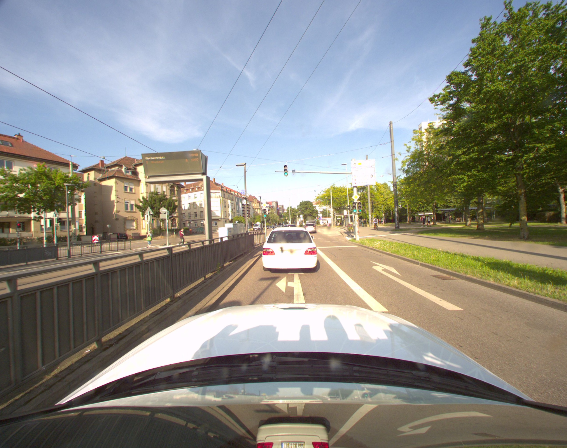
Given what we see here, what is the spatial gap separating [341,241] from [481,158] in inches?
394

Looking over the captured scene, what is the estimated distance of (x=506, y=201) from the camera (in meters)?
13.1

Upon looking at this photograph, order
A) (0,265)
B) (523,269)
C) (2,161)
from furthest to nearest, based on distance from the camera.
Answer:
(2,161)
(0,265)
(523,269)

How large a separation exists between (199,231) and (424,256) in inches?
2920

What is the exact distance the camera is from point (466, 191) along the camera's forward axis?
45.8ft

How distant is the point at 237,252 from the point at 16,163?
43.9m

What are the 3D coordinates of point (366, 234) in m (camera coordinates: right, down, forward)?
(8.12, 1.24, 21.84)

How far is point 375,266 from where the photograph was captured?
7.44 meters

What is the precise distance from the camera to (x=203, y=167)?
20.1 ft

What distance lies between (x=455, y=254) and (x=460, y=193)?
312 inches

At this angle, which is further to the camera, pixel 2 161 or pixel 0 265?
pixel 2 161

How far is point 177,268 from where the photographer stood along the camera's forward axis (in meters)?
4.04

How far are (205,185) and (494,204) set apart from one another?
1632 centimetres

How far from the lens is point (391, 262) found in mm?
8213

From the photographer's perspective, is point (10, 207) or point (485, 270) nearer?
point (485, 270)

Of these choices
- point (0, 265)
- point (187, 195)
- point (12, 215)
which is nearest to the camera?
point (0, 265)

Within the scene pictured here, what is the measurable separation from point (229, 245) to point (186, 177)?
8.58 ft

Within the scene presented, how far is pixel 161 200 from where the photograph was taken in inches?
1538

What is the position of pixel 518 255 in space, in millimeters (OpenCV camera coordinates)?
(7658, 1077, 7019)

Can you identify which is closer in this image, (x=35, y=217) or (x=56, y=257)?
(x=56, y=257)

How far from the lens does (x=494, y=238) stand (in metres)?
11.8

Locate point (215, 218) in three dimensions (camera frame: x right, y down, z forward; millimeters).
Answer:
(-24438, -1368, 72124)

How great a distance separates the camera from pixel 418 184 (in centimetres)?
2165
